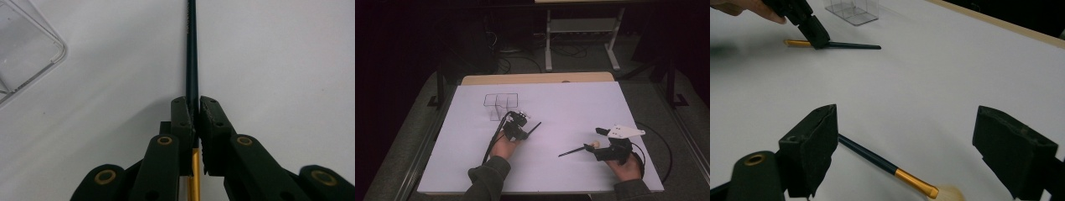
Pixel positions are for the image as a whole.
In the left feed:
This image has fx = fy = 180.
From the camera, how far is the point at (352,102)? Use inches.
I'd say 5.0 inches.
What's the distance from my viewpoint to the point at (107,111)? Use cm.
Approximately 11.5 centimeters.
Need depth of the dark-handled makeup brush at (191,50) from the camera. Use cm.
About 10.9 centimeters.
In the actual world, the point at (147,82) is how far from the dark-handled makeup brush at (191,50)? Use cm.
I'd say 3.5 centimeters.
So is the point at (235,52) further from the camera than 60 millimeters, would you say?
yes
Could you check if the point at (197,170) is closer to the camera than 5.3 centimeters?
no
